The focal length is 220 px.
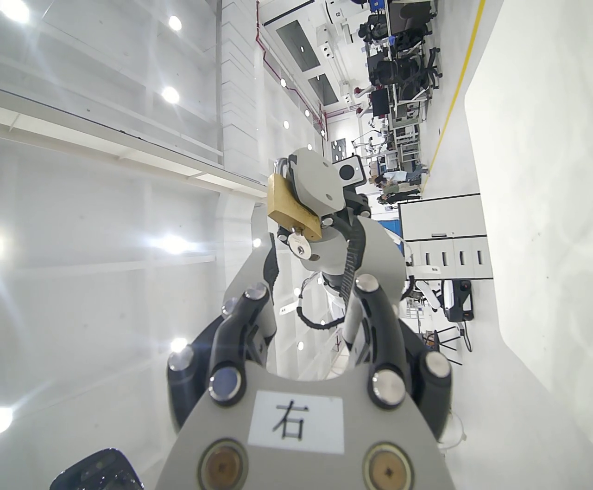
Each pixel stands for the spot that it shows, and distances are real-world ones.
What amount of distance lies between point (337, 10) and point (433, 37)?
5.156 feet

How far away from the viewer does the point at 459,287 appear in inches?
113.62

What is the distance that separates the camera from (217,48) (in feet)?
13.30

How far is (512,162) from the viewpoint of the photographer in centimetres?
35.5

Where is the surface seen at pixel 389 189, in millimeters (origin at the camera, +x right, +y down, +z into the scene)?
(2298, -1141, 5660)

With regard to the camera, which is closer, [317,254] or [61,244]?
[317,254]

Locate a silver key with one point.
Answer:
[299, 246]

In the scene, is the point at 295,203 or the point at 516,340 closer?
the point at 295,203

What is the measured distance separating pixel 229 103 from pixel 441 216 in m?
4.03

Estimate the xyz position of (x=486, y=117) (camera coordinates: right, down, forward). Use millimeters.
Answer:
(376, -235, 425)

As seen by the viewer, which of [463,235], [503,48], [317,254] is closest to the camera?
[317,254]

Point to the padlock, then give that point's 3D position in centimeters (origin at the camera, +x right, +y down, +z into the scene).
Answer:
(290,209), at (-0.6, -1.6, 14.5)

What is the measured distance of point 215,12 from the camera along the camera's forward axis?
4.02 metres

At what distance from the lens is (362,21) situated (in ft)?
11.17

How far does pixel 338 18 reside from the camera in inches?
128.64

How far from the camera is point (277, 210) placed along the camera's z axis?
139 mm

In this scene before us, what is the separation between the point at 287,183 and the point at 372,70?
501.1cm

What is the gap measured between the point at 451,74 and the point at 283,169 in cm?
389.5

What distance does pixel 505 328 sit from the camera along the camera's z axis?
484 millimetres
